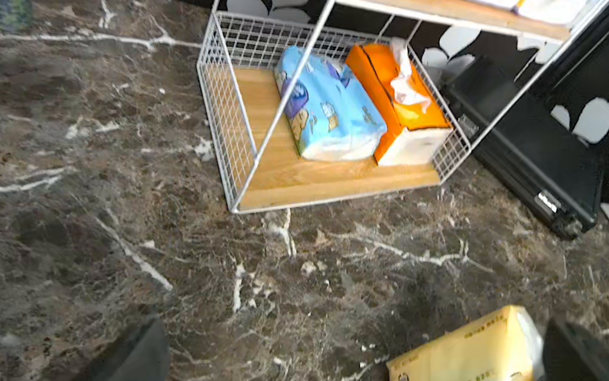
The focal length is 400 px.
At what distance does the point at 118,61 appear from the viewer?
1.515ft

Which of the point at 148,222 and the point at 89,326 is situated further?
the point at 148,222

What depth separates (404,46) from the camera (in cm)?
50.1

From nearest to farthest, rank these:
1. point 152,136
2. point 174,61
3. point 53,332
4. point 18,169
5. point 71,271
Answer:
point 53,332 < point 71,271 < point 18,169 < point 152,136 < point 174,61

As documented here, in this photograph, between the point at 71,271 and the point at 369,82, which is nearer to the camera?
the point at 71,271

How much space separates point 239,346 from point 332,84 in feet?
0.906

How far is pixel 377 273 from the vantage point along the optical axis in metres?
0.436

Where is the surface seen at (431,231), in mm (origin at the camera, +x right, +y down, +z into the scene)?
(163, 47, 499)

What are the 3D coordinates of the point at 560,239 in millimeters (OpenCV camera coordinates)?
(400, 71, 587)

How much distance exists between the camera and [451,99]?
0.595 m

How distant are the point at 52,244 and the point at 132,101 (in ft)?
0.514

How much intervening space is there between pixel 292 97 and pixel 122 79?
0.182 m

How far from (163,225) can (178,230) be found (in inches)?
0.55

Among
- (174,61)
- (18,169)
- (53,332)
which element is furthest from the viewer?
(174,61)

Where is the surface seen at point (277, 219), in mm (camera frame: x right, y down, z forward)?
(-24, 24, 430)

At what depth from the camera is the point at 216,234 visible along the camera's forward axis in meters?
0.397

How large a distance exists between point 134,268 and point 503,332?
291mm

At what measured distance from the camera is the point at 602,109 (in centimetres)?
74.9

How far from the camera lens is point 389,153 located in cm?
48.8

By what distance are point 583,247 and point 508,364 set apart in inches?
17.18

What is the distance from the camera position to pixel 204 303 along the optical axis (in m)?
0.363

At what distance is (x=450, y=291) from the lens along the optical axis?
46.0 cm

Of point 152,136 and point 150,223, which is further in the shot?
point 152,136
